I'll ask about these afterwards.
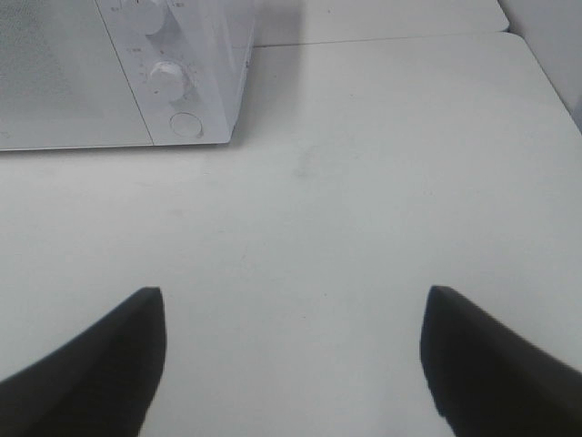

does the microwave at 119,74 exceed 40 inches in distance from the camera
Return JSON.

{"value": false}

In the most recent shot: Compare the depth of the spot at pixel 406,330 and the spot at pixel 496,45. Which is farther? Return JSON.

{"value": "spot at pixel 496,45"}

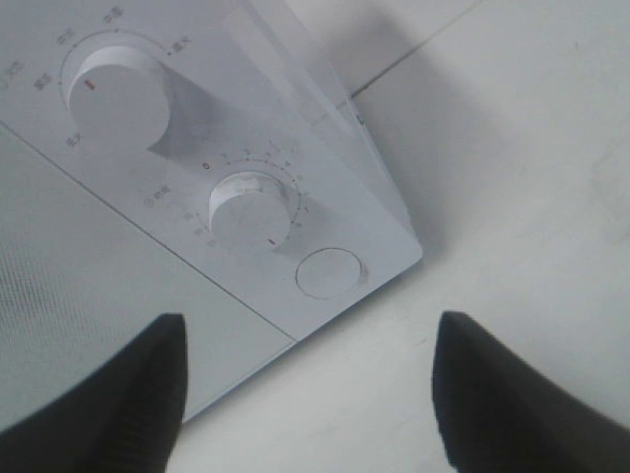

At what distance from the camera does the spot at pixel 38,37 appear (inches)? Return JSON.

{"value_in": 7.8}

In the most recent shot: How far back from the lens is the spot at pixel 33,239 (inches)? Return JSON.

{"value_in": 9.9}

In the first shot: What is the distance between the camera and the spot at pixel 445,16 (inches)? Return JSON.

{"value_in": 28.4}

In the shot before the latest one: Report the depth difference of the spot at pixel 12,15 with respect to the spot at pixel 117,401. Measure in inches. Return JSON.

{"value_in": 13.2}

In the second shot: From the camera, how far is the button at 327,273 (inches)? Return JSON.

{"value_in": 11.3}

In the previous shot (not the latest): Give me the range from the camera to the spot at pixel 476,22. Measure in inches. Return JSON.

{"value_in": 27.6}

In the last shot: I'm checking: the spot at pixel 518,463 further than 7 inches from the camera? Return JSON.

{"value": false}

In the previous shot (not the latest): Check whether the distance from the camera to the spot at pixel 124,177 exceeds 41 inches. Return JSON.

{"value": false}

